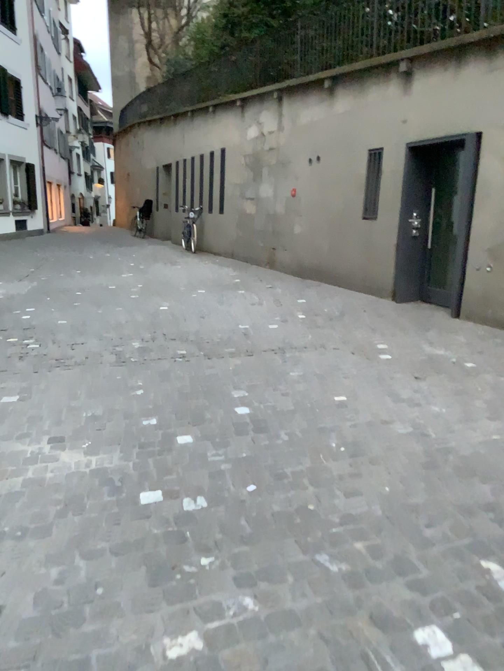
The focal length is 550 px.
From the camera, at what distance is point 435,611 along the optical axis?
1.76m

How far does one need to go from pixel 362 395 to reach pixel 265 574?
198cm

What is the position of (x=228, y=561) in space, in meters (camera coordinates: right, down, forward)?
(-0.08, 0.86, 2.04)

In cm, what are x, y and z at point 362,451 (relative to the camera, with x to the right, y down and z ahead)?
(59, 65, 294)

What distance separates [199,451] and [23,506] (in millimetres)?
904

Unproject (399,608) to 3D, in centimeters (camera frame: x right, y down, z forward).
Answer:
(47, 90, 178)

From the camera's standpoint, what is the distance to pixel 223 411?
351cm

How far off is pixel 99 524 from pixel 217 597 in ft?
2.27

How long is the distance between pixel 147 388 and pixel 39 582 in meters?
2.07

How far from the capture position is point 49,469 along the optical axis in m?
2.79

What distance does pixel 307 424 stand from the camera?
3293 mm

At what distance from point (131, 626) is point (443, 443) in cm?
194

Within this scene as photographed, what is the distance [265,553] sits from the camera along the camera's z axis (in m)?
2.08

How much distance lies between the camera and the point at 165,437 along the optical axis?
3.14m

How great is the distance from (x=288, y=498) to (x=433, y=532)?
0.62 m

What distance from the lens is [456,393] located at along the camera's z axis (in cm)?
378

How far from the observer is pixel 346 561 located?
2020 mm

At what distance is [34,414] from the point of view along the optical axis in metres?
3.51
